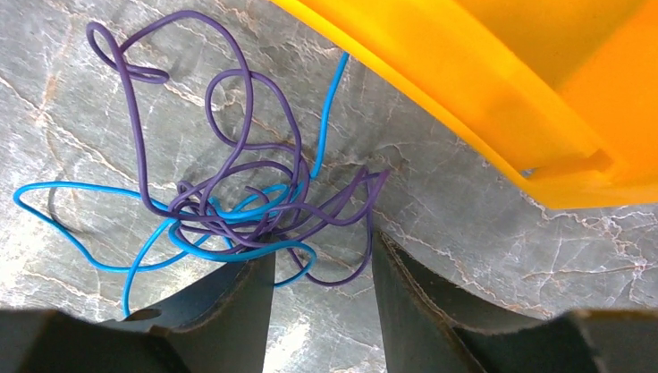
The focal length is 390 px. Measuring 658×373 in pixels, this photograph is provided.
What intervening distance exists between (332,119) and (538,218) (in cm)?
8.7

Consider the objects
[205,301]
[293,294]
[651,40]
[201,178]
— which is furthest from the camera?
[293,294]

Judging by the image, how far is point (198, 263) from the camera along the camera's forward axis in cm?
16.1

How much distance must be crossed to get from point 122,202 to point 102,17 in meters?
0.07

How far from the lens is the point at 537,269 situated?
0.512 ft

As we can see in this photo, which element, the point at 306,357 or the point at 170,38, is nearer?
the point at 170,38

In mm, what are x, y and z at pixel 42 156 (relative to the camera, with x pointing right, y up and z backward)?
(-107, 11, -143)

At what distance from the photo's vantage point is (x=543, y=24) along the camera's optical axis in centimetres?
11.6

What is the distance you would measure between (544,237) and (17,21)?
0.656 ft

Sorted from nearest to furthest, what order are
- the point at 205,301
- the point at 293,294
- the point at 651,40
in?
the point at 205,301, the point at 651,40, the point at 293,294

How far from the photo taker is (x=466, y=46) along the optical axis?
82 mm

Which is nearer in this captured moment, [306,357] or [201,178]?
[201,178]

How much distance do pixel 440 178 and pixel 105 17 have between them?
0.12m

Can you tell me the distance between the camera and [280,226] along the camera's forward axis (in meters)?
0.15

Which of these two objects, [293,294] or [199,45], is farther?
[293,294]

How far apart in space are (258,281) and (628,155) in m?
0.10

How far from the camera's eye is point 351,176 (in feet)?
0.47

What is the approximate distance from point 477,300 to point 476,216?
0.07m

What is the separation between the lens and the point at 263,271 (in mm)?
116

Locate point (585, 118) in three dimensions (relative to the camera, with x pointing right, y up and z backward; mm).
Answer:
(71, 19, -108)

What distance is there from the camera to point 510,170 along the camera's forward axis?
104 millimetres

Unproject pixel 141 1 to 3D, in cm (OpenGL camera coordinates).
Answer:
(-5.8, 5.8, -12.0)

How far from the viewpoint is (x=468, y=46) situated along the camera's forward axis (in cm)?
8.1
